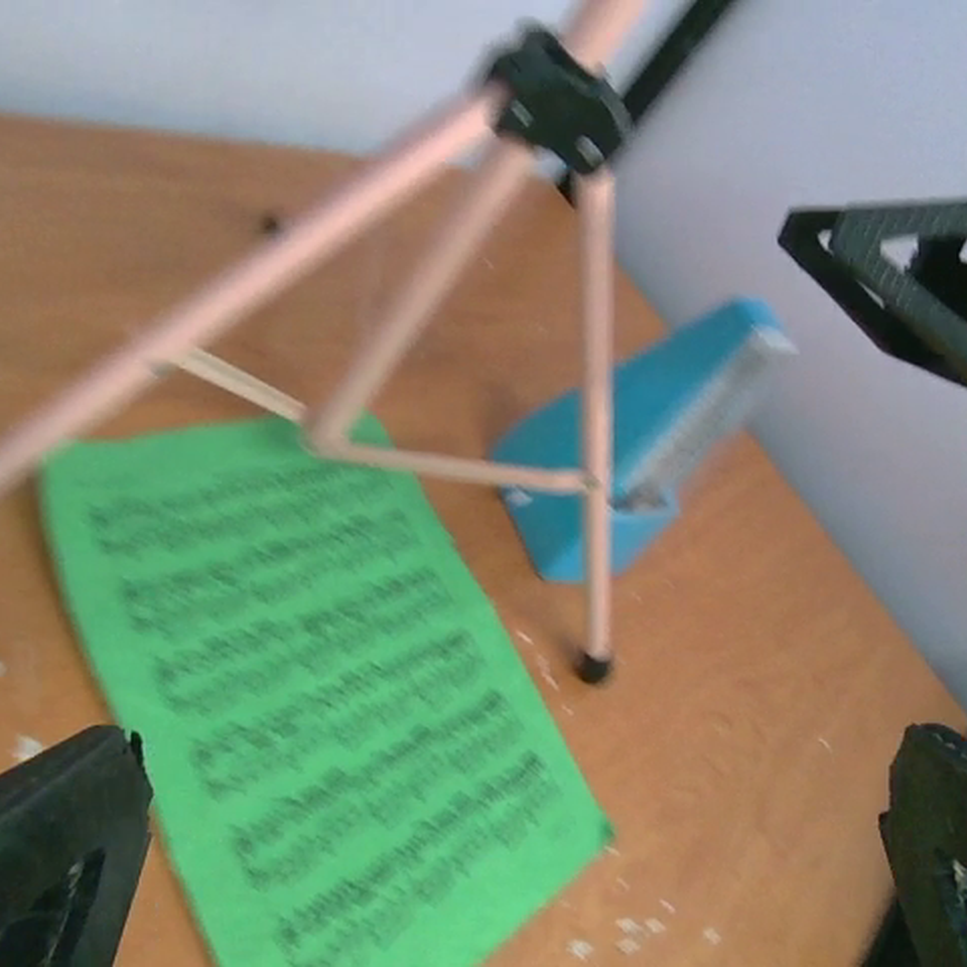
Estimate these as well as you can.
Q1. From the wrist camera's point of view, how high or low is the stand at (x=542, y=99) relative to the gripper's aim, in cm? Round it. Count up as positive.
A1. +8

Q2. Does the direction the gripper faces take it within 5 cm of the blue metronome? Reply YES or NO.
A2. NO

Q3. teleop check: sideways distance from claw to the stand at (x=542, y=99), in cm? Round it. Count right as positive.
A3. +1

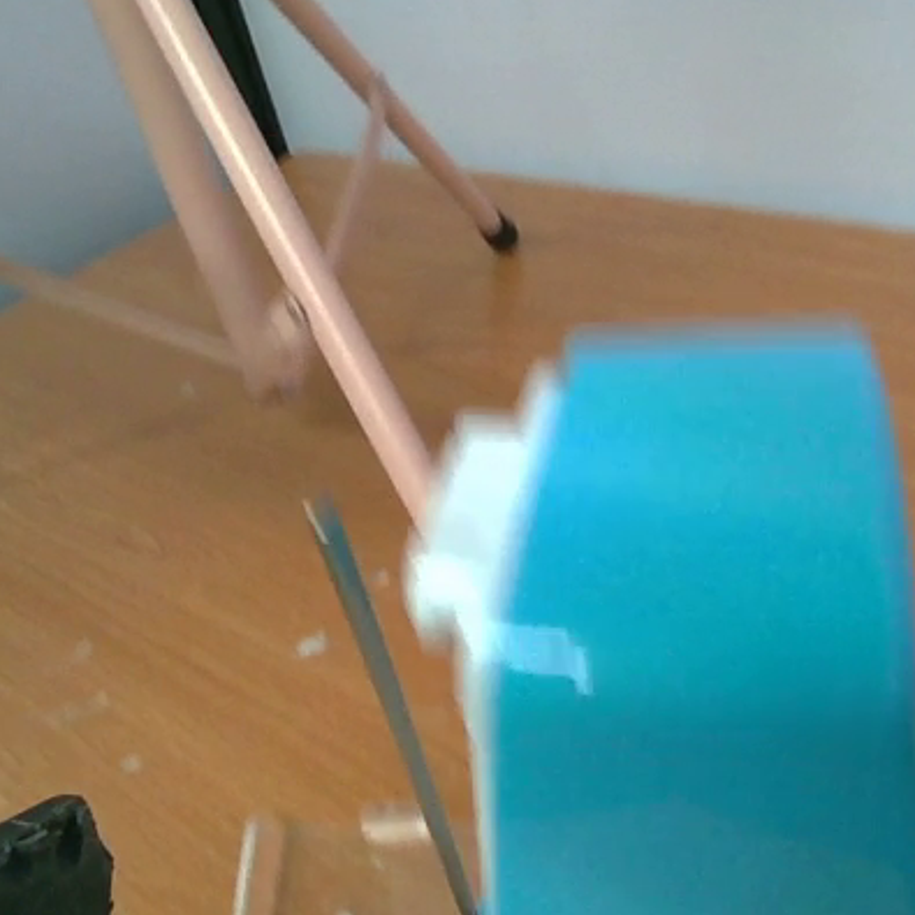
Q4. From the wrist camera's point of view, how high or low is the stand at (x=209, y=103) relative to the gripper's aim, in cm? Round it. Count up as positive.
A4. +7

Q5. teleop check: sideways distance from claw to the stand at (x=209, y=103), in cm? Round it. Use signs: + is right.
A5. -9

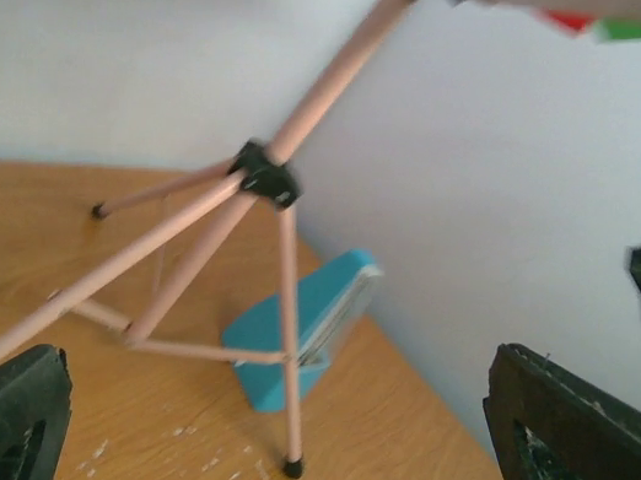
Q6. teleop check: sideways distance from claw to the leg at (x=289, y=291), in cm? Round it. Count right as positive.
A6. +1

